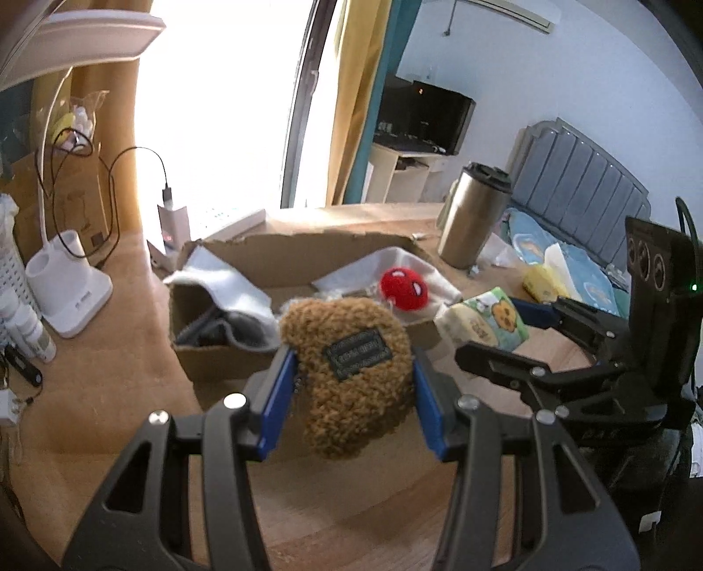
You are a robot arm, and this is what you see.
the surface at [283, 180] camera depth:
123 cm.
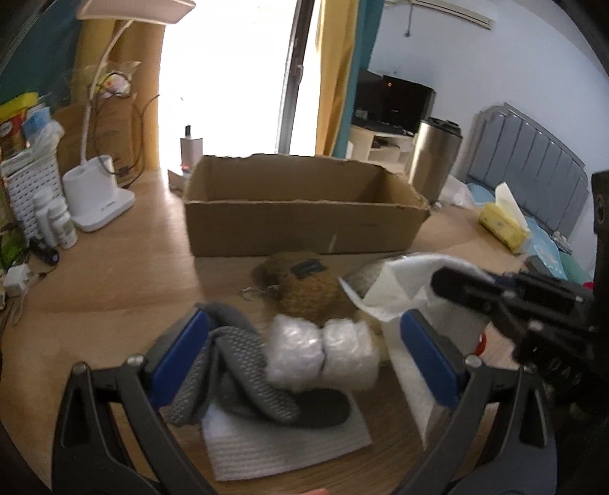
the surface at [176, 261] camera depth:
21 cm.
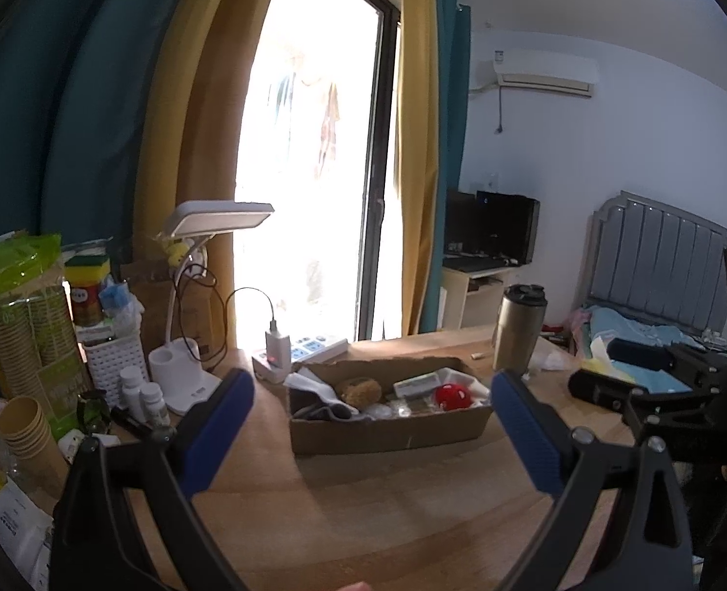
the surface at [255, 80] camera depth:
120 cm.
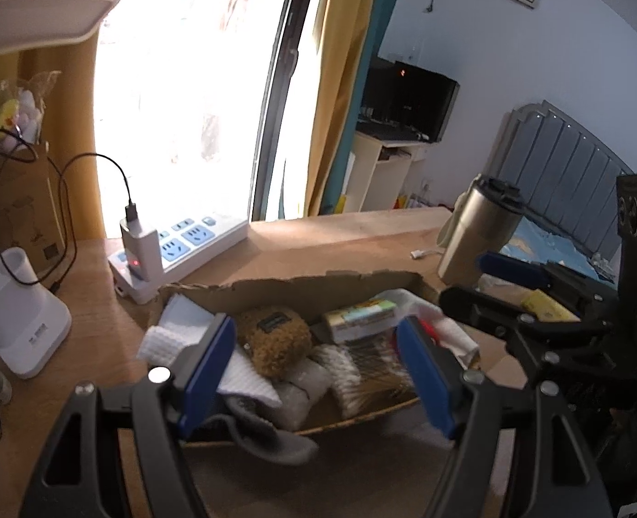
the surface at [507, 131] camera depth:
151 cm.
